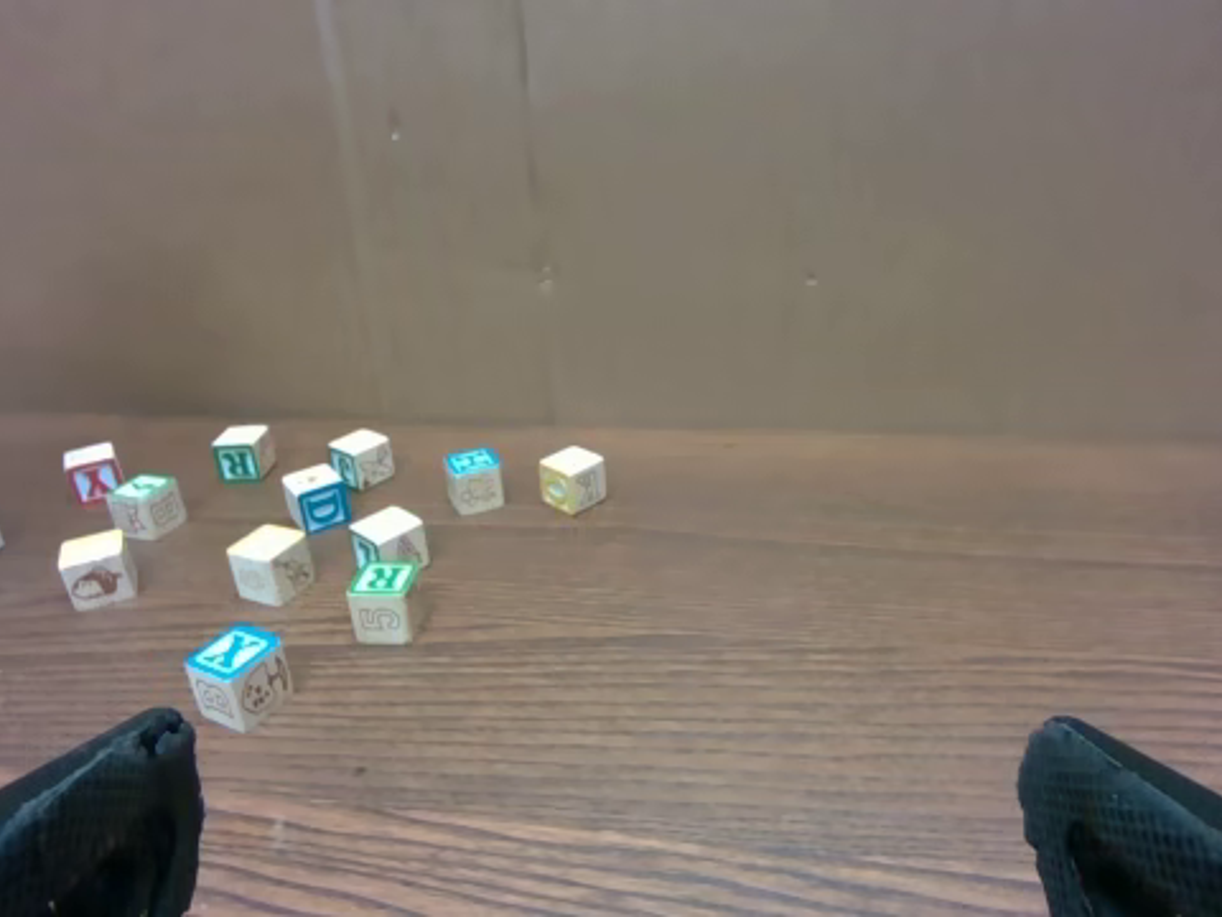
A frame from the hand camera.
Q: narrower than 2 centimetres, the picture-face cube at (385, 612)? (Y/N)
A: N.
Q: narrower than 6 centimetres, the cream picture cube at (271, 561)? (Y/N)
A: Y.
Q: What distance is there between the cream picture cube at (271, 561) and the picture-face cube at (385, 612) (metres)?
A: 0.078 metres.
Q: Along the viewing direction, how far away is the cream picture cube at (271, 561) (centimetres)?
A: 43.3 centimetres.
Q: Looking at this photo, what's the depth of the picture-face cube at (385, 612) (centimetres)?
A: 40.4 centimetres.
